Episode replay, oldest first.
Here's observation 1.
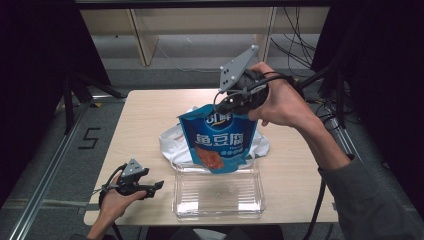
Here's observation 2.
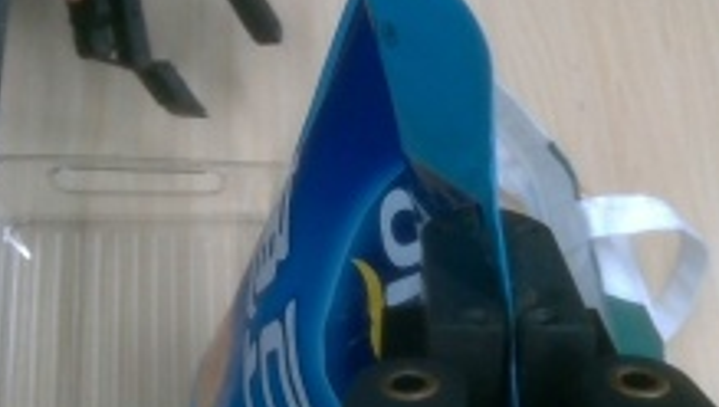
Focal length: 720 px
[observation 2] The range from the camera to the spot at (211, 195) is 445 millimeters.
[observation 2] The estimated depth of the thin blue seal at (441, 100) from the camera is 94 millimeters.
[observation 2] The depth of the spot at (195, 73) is 471 millimeters.
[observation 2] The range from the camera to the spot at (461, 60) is 90 millimeters.
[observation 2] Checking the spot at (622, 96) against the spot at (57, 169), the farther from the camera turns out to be the spot at (622, 96).
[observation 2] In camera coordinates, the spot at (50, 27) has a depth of 458 millimeters.
